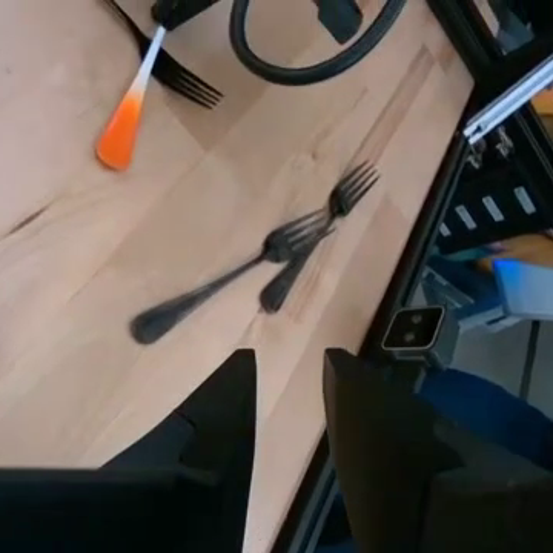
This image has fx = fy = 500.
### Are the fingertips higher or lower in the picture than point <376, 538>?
higher

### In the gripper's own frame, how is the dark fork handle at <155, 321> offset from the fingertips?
left by 59 mm, down by 62 mm, forward by 160 mm

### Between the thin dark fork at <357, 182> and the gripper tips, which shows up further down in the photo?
the gripper tips

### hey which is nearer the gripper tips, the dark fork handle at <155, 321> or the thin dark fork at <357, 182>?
dark fork handle

